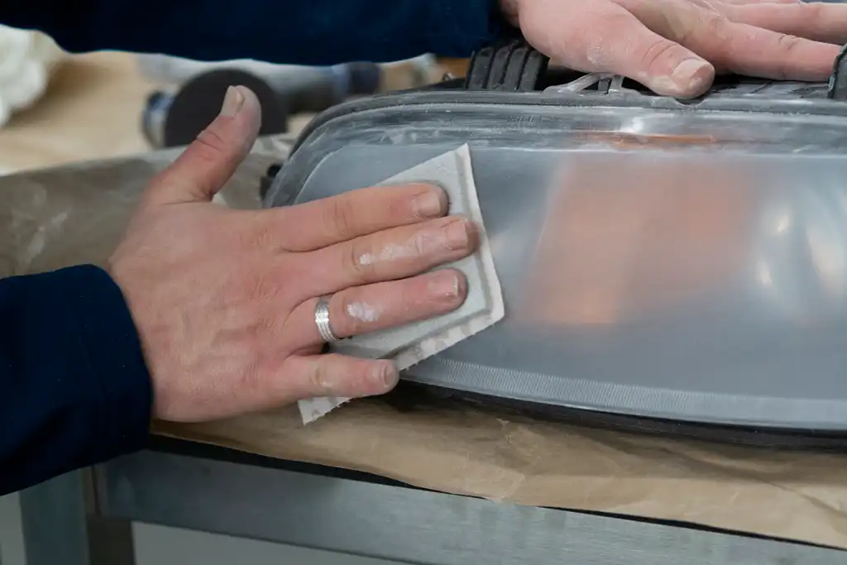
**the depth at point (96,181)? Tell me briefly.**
Point (96,181) is at a depth of 89.0 centimetres.

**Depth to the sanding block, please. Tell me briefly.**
The scene depth at the sanding block is 63.6 centimetres.

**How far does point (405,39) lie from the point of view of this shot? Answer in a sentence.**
In this image, the depth of point (405,39) is roughly 86.5 centimetres.

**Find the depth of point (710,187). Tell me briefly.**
From the lens, point (710,187) is about 59.3 centimetres away.

